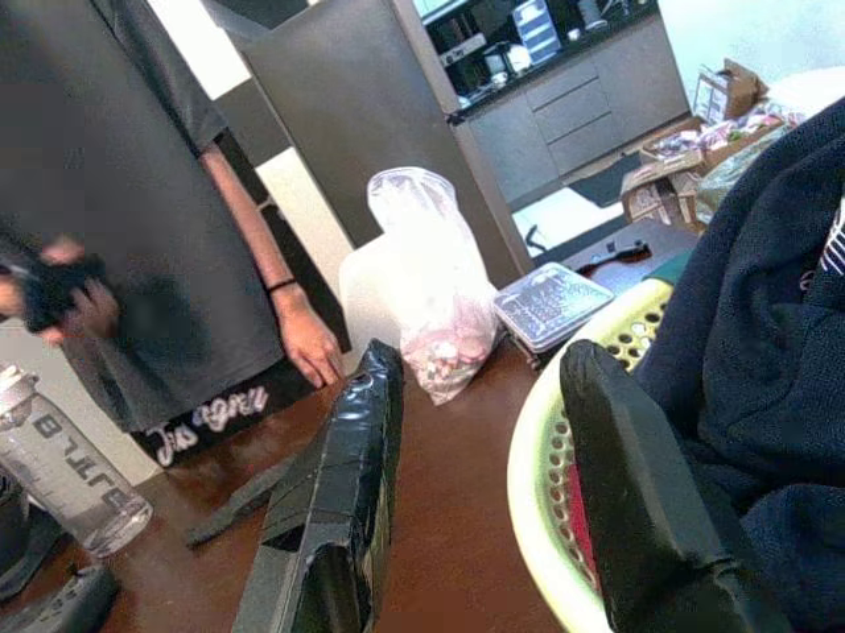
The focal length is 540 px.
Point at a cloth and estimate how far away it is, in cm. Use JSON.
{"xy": [277, 388], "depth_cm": 77.1}
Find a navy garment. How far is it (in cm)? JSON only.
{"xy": [743, 368], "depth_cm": 18.2}
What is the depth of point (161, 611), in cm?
47.4
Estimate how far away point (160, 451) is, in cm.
75.2
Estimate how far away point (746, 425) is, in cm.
17.8
